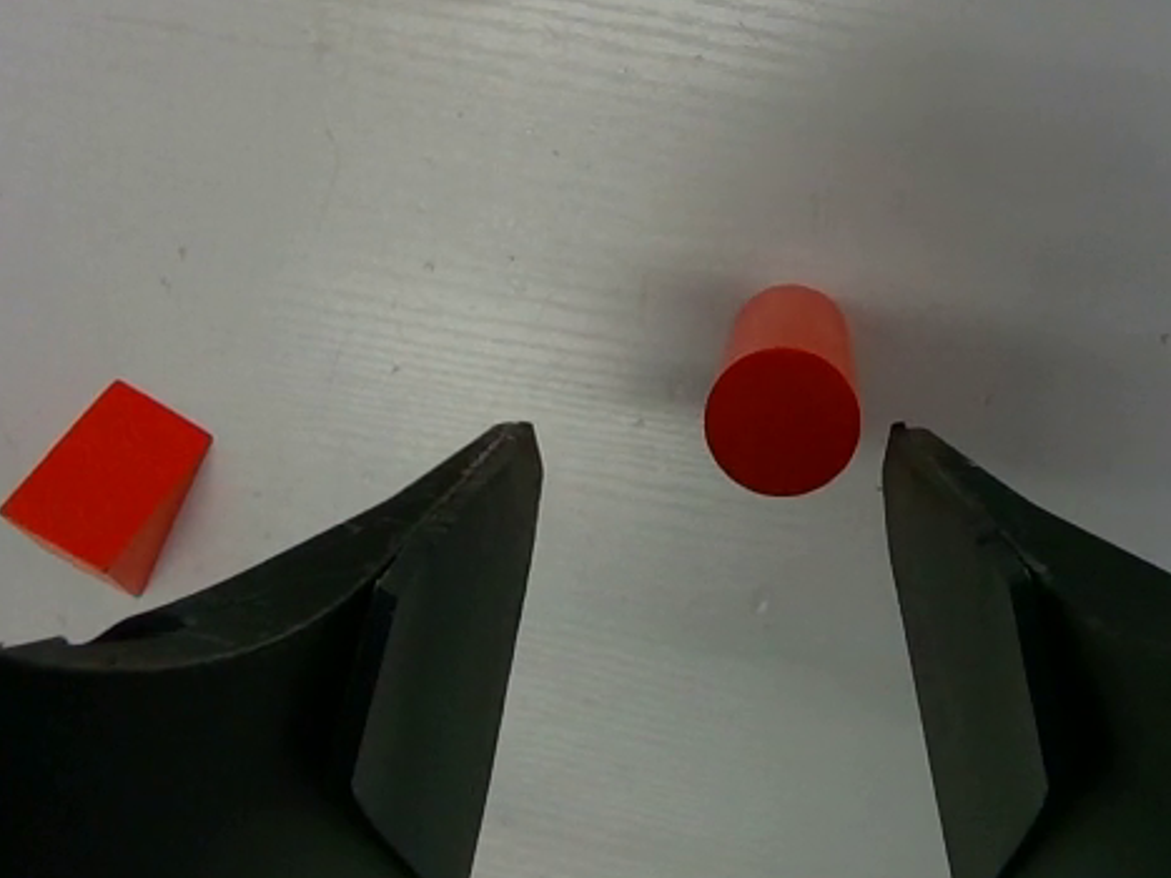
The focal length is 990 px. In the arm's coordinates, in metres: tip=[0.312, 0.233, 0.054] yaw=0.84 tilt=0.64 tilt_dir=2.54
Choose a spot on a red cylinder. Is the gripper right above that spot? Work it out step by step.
Red cylinder: at (783, 402)
Where the gripper would land: (708, 440)
Offset right in the image ≈ 0.012 m
Offset up in the image ≈ 0.006 m
Image right, in the arm's axes = (cos(yaw), sin(yaw)) = (cos(0.84), sin(0.84)) = (0.667, 0.745)
Image up, in the arm's axes = (-sin(yaw), cos(yaw)) = (-0.745, 0.667)
Move = offset right · image right + offset up · image up = 0.012 · (0.667, 0.745) + 0.006 · (-0.745, 0.667) = (0.004, 0.013) m
Goal = tip + move = (0.312, 0.233) + (0.004, 0.013) = (0.316, 0.246) m
Length of the move = √(0.004² + 0.013²) = 0.014 m
Lined up (within 0.02 m)? 0.014 < 0.02, so yes
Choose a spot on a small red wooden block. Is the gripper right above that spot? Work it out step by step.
Small red wooden block: at (104, 495)
Where the gripper would land: (708, 440)
Offset right in the image ≈ -0.130 m
Offset up in the image ≈ -0.028 m
Image right, in the arm's axes = (cos(yaw), sin(yaw)) = (cos(0.84), sin(0.84)) = (0.667, 0.745)
Image up, in the arm's axes = (-sin(yaw), cos(yaw)) = (-0.745, 0.667)
Move = offset right · image right + offset up · image up = -0.130 · (0.667, 0.745) + (-0.028) · (-0.745, 0.667) = (-0.066, -0.116) m
Goal = tip + move = (0.312, 0.233) + (-0.066, -0.116) = (0.246, 0.117) m
Length of the move = √((-0.066)² + (-0.116)²) = 0.133 m
Lined up (within 0.02 m)? 0.133 ≥ 0.02, so no
